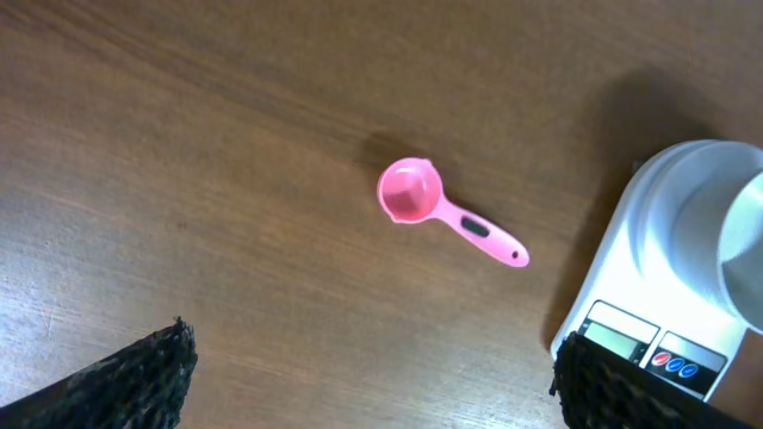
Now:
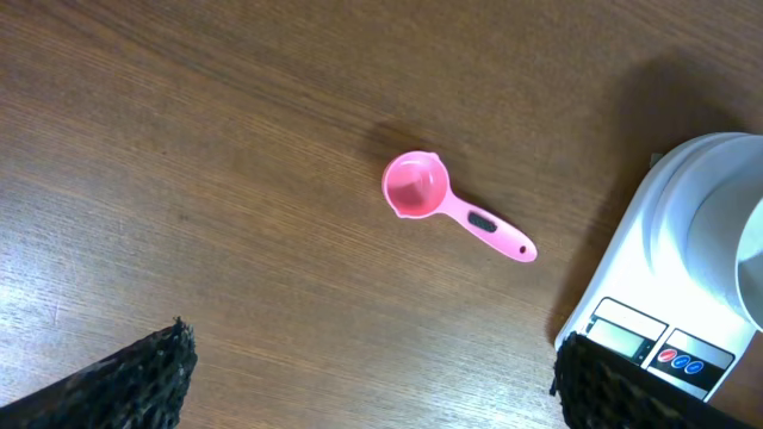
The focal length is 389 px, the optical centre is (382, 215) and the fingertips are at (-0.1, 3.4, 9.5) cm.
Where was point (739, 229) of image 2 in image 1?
[718, 230]
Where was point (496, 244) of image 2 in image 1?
[489, 249]
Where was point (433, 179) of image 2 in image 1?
[426, 185]
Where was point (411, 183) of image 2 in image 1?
[405, 189]
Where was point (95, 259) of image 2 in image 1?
[92, 268]
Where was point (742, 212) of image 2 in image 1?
[719, 214]
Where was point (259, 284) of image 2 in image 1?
[256, 292]
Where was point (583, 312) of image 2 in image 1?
[577, 315]
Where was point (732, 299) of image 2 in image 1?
[720, 299]
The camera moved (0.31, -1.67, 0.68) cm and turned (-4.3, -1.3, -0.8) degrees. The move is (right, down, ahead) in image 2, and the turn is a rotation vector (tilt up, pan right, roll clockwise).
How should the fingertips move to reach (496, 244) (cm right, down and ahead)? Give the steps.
Same point in image 1: (489, 249)
Lens distortion: small
Without the rotation = (489, 249) rotated by (4.3, 1.3, 0.8) degrees = (498, 221)
Shift in y = 221 - 244 = -23 px
Pixels from centre = 221 - 215 = 6 px
Depth = (focal length * move down - pixels from centre * move ahead) / shift = (389 * (-1.67) - 6 * 0.68) / (-23) = (-649.63 - 4.08) / (-23) = -653.71 / (-23) = 28.4 cm
Right of the camera = (x - centre x) * depth / focal length = (496 - 382) * 28.4 / 389 = 8.3 cm
Down from the camera = (y - centre y) * depth / focal length = (244 - 215) * 28.4 / 389 = 2.1 cm
Offset = (right, down, depth) - fingertips = (8.3, 2.1, 28.4) - (-0.1, 3.4, 9.5) = (8.4, -1.3, 18.9) cm
Would closing now pinch that exact spot? no
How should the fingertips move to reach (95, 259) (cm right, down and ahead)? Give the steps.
Same point in image 1: (92, 268)
Lens distortion: small
Without the rotation = (92, 268) rotated by (4.3, 1.3, 0.8) degrees = (107, 234)
Shift in y = 234 - 259 = -25 px
Pixels from centre = 234 - 215 = 19 px
Depth = (focal length * move down - pixels from centre * move ahead) / shift = (389 * (-1.67) - 19 * 0.68) / (-25) = (-649.63 - 12.92) / (-25) = -662.55 / (-25) = 26.5 cm
Right of the camera: about -19.8 cm
Down from the camera: about 3.0 cm
Offset = (right, down, depth) - fingertips = (-19.8, 3.0, 26.5) - (-0.1, 3.4, 9.5) = (-19.7, -0.4, 17.0) cm
Would closing now pinch that exact spot? no
